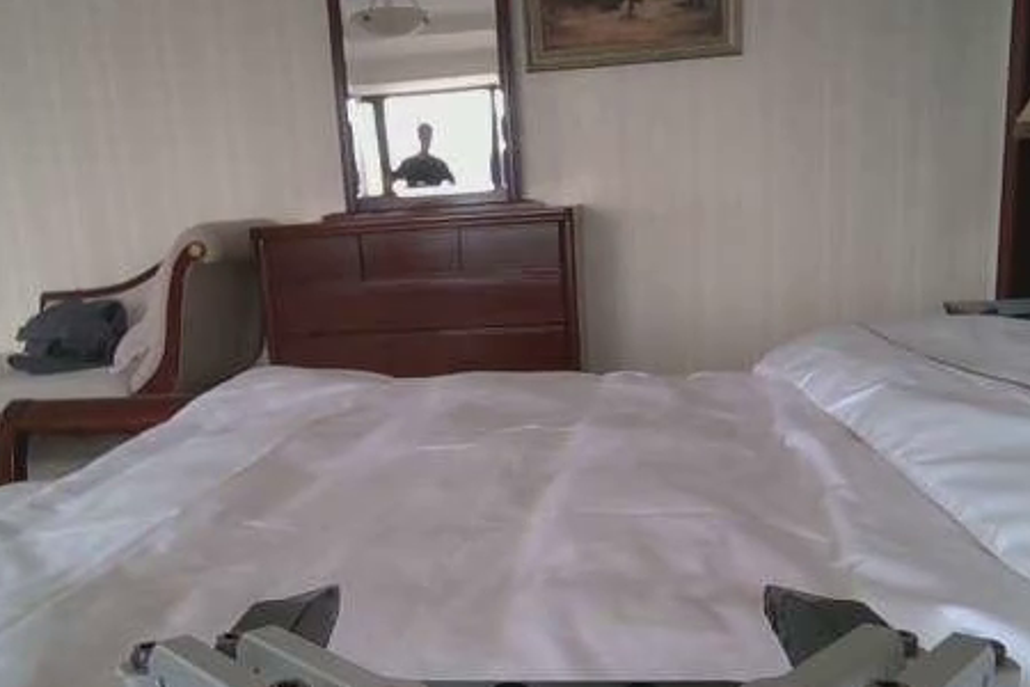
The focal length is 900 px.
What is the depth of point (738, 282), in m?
3.505
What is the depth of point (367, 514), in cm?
95.2
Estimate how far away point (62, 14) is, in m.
3.597
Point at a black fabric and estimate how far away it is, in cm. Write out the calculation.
Location: (72, 335)
Opposite edges: (23, 341), (125, 328)
Size in pixels = sqrt((125 - 23)^2 + (341 - 328)^2) = 103 px
Real size ≈ 37.4 cm
Depth = focal length * real size / size in pixels = 900 * 37.4 / 103 = 326.8 cm
